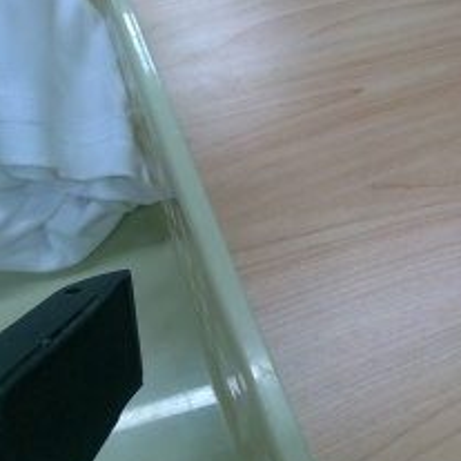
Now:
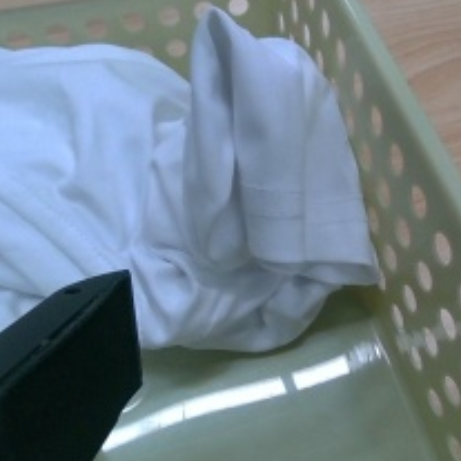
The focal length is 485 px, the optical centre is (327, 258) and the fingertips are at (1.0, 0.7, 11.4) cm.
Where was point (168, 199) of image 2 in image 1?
out of view
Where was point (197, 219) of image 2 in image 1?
out of view
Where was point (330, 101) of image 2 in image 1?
[101, 30]
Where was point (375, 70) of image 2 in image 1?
out of view
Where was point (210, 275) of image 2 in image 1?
out of view
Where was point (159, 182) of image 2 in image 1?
out of view
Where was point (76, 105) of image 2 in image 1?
out of view
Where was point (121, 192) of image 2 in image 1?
out of view
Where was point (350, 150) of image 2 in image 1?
[118, 74]
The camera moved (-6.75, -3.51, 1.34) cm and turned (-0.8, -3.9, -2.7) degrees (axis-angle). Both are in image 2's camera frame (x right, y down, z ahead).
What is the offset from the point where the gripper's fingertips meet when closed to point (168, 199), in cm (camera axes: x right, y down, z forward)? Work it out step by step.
Match in image 1: out of view, so can't triangulate
Estimated depth ≈ 15.5 cm
Right of the camera = (x − centre x) × depth ÷ focal length = (168 − 327) × 15.5 ÷ 485 = -5.1 cm
Down from the camera = (y − centre y) × depth ÷ focal length = (199 − 258) × 15.5 ÷ 485 = -1.9 cm
Offset = (right, down, depth) − fingertips = (-5.1, -1.9, 15.5) − (1.0, 0.7, 11.4) = (-6.1, -2.6, 4.1) cm
Would the fingertips close on that exact spot? no
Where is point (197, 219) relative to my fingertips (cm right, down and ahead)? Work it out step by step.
Match in image 1: out of view, so can't triangulate
Estimated depth ≈ 13.5 cm
Right of the camera = (x − centre x) × depth ÷ focal length = (197 − 327) × 13.5 ÷ 485 = -3.6 cm
Down from the camera = (y − centre y) × depth ÷ focal length = (219 − 258) × 13.5 ÷ 485 = -1.1 cm
Offset = (right, down, depth) − fingertips = (-3.6, -1.1, 13.5) − (1.0, 0.7, 11.4) = (-4.6, -1.8, 2.1) cm
Would the fingertips close on that exact spot? no
